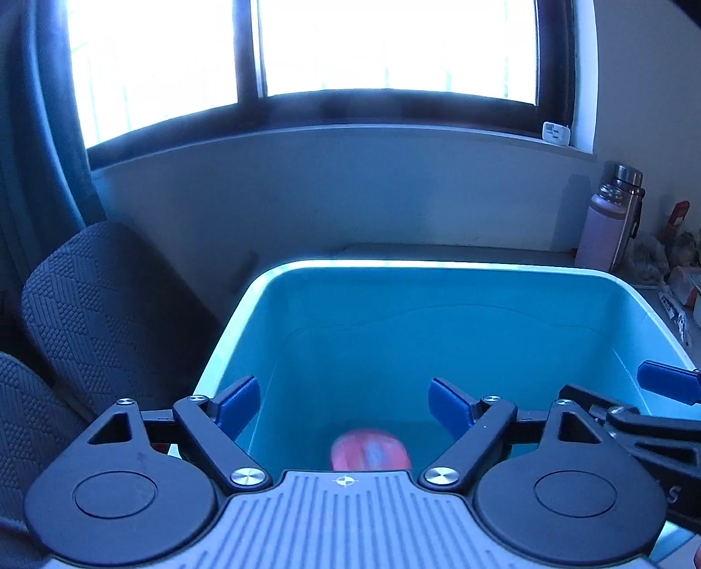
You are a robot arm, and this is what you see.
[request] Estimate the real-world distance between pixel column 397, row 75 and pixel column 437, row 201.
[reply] 31.5 cm
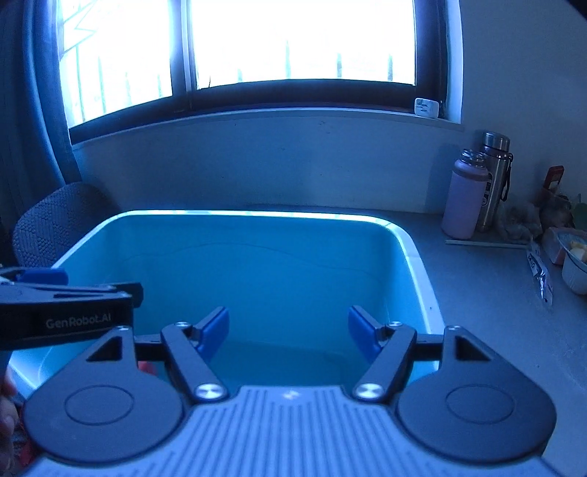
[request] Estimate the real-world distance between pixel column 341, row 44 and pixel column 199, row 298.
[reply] 72.7 cm
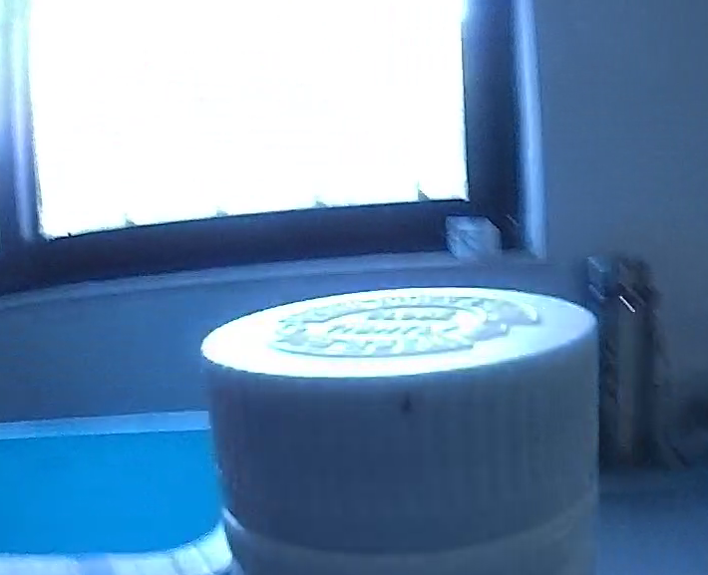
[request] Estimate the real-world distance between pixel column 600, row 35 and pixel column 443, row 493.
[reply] 87.3 cm
